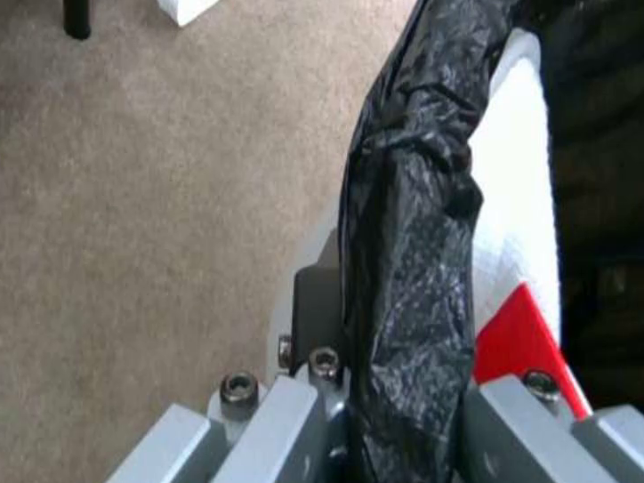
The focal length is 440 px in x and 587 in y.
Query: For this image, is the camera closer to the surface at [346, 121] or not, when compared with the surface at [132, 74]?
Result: No.
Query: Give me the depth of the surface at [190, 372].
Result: 40.8 cm.
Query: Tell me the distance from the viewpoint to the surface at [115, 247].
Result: 41.3 cm.
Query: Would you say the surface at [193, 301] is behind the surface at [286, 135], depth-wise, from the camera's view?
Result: No.
